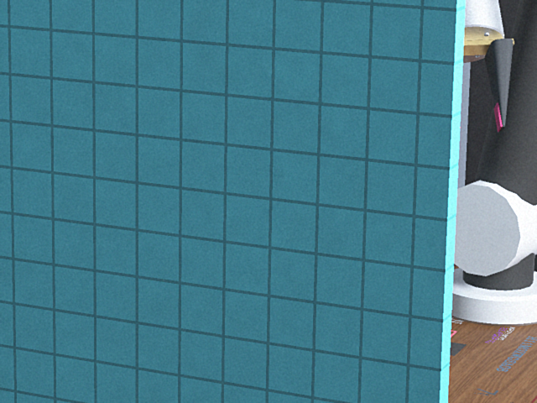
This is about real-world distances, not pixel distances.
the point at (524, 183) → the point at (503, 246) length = 0.08 metres
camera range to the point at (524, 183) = 1.96 metres
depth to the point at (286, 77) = 1.34 metres
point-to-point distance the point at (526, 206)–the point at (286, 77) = 0.69 metres
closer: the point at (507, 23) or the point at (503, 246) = the point at (503, 246)
